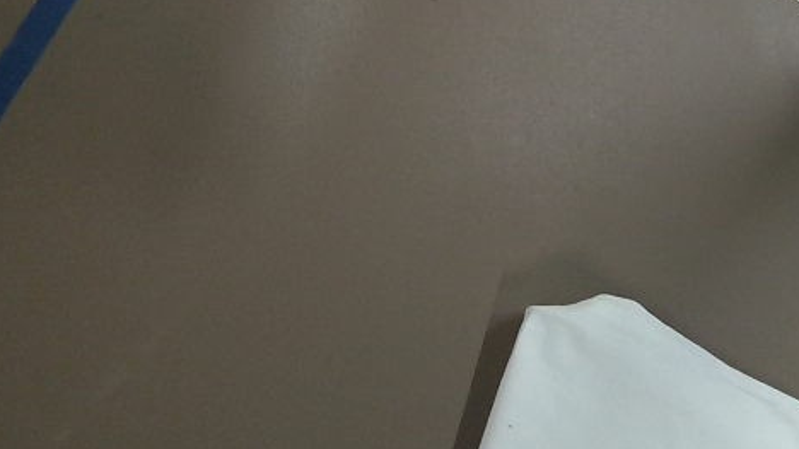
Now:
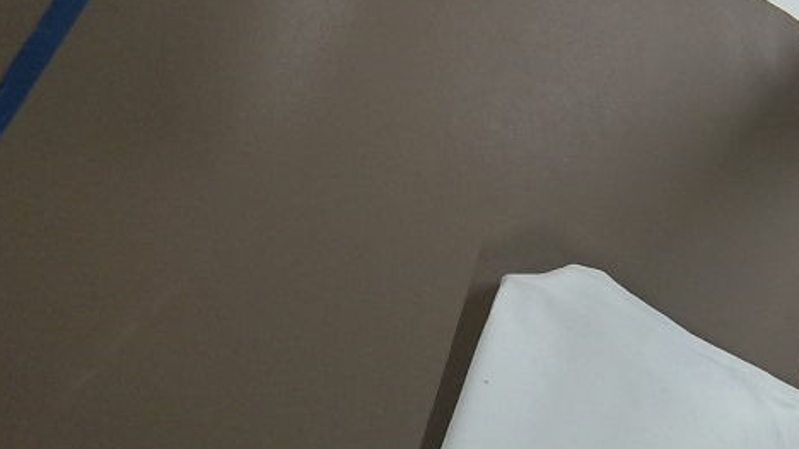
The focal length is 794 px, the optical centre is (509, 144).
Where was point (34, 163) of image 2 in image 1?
[9, 193]
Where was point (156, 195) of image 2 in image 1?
[145, 226]
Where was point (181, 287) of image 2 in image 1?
[174, 329]
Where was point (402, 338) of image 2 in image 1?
[417, 380]
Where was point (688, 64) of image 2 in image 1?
[721, 71]
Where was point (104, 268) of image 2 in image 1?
[88, 310]
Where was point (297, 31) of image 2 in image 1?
[302, 41]
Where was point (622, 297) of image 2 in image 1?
[654, 328]
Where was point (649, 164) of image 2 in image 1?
[681, 181]
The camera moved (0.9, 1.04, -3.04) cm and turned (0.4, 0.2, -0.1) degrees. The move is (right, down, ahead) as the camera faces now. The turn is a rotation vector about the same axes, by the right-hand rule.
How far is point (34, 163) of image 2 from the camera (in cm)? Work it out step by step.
Match in image 1: (9, 193)
Lens distortion: small
Corrected for the turn = (9, 193) rotated by (-0.4, -0.2, 0.1) degrees = (5, 198)
Parallax in y = 198 - 163 = 35 px
Pixels from centre = 198 - 144 = 54 px
Depth = (focal length · move down - pixels from centre · move ahead) / parallax = (794 · 1.04 - 54 · (-3.04)) / 35 = (825.76 - (-164.16)) / 35 = 989.92 / 35 = 28.3 cm
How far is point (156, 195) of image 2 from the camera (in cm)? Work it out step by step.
Match in image 1: (145, 226)
Lens distortion: small
Corrected for the turn = (145, 226) rotated by (-0.4, -0.2, 0.1) degrees = (141, 231)
Parallax in y = 231 - 195 = 36 px
Pixels from centre = 231 - 144 = 87 px
Depth = (focal length · move down - pixels from centre · move ahead) / parallax = (794 · 1.04 - 87 · (-3.04)) / 36 = (825.76 - (-264.48)) / 36 = 1090.24 / 36 = 30.3 cm
